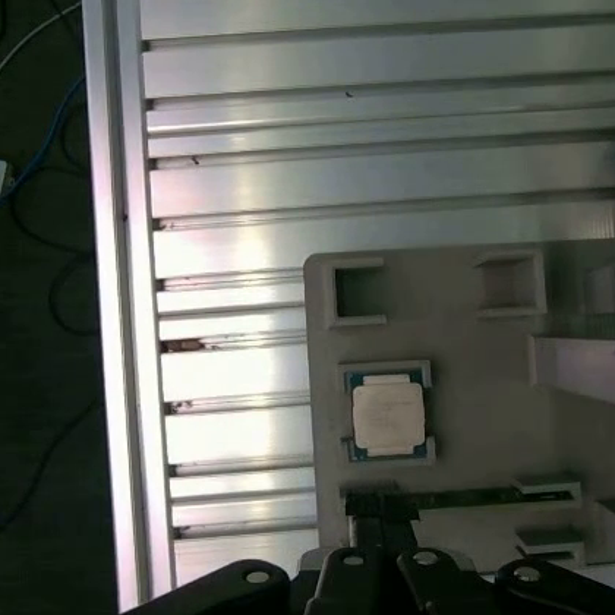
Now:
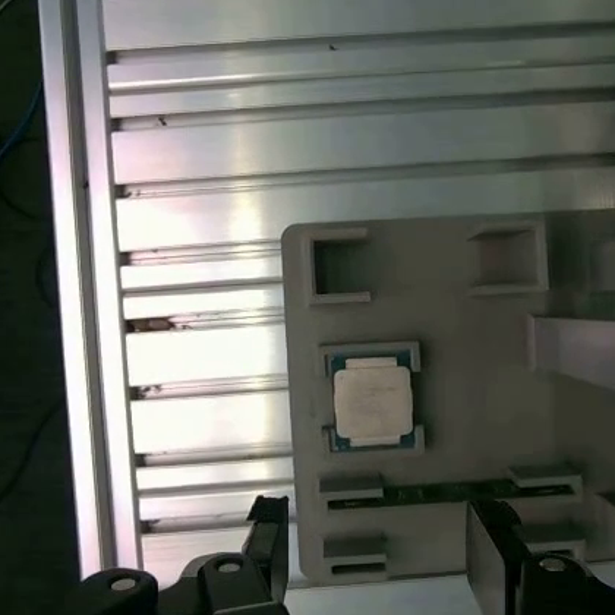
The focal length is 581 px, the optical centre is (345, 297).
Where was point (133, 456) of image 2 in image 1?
[167, 466]
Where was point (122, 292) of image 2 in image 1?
[158, 315]
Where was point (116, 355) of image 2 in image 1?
[152, 373]
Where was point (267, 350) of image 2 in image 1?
[288, 369]
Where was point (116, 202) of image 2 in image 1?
[153, 234]
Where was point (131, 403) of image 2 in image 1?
[165, 417]
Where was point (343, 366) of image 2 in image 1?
[361, 383]
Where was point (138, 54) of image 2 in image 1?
[174, 101]
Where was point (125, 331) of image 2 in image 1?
[160, 351]
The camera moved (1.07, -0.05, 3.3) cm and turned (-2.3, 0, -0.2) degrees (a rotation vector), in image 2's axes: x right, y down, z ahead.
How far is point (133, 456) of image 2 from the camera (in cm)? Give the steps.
Match in image 1: (167, 466)
Lens distortion: small
With the camera's turn undone = (167, 466) rotated by (2.3, 0, 0.2) degrees = (168, 440)
Parallax in x = 168 − 133 = 35 px
Pixels from centre = 168 − 345 = -177 px
Depth = (focal length × move right − pixels from centre × move ahead) ÷ parallax = (581 × 1.07 − (-177) × 3.3) ÷ 35 = (621.67 − (-584.1)) ÷ 35 = 1205.77 ÷ 35 = 34.5 cm
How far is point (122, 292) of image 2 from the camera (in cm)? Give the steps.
Match in image 1: (158, 315)
Lens distortion: small
With the camera's turn undone = (158, 315) rotated by (2.3, 0, 0.2) degrees = (158, 291)
Parallax in x = 158 − 122 = 36 px
Pixels from centre = 158 − 345 = -187 px
Depth = (focal length × move right − pixels from centre × move ahead) ÷ parallax = (581 × 1.07 − (-187) × 3.3) ÷ 36 = (621.67 − (-617.1)) ÷ 36 = 1238.77 ÷ 36 = 34.4 cm
